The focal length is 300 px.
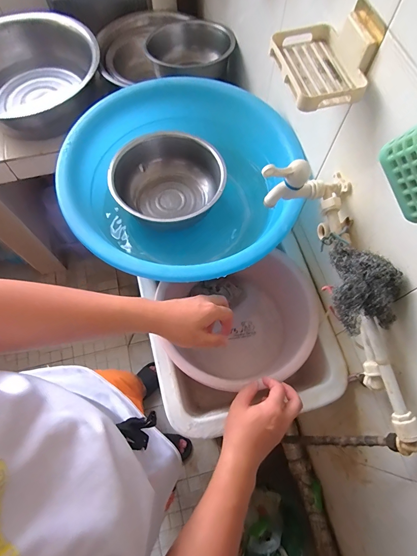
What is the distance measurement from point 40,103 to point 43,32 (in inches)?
7.13

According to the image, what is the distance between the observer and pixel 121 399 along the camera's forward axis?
1.747 ft

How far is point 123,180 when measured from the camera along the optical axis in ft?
1.961

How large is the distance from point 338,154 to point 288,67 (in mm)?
142

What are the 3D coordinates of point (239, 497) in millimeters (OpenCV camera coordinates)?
(38, 267, 338)

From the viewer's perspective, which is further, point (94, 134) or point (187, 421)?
point (94, 134)

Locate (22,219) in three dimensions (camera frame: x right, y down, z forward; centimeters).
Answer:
(-74.9, -22.9, 121.5)

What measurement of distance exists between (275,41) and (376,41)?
0.406 feet

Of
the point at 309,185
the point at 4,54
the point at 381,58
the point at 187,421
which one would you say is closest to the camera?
the point at 381,58

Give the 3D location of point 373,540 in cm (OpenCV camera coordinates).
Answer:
(35.3, 56.3, 59.4)

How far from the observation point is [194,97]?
0.624 meters

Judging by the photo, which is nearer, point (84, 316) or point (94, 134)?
point (84, 316)

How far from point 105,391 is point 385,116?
58.5 centimetres

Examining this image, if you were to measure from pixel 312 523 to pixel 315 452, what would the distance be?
23.1cm

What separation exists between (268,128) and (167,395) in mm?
541

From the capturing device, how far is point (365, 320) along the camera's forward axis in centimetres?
41.9

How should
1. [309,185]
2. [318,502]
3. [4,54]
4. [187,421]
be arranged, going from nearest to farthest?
[309,185]
[187,421]
[318,502]
[4,54]

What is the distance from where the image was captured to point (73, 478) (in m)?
0.241

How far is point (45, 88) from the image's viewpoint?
96.6 cm

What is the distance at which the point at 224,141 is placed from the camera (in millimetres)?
660

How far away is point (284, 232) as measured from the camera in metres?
0.499

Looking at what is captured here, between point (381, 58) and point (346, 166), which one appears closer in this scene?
point (381, 58)

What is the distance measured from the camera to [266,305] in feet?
3.078
